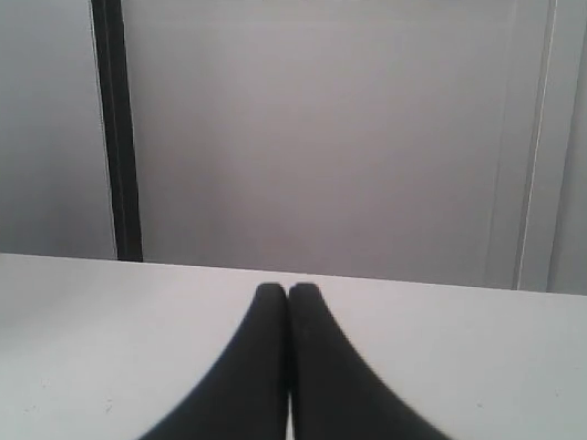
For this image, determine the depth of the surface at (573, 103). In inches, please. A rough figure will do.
About 39in.
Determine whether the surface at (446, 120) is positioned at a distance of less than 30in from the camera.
No.
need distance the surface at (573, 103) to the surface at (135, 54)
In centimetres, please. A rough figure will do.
About 82cm.
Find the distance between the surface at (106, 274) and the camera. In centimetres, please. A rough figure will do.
About 75cm.
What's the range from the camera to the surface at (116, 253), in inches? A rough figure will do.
About 42in.
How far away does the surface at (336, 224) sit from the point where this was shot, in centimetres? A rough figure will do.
About 111cm.
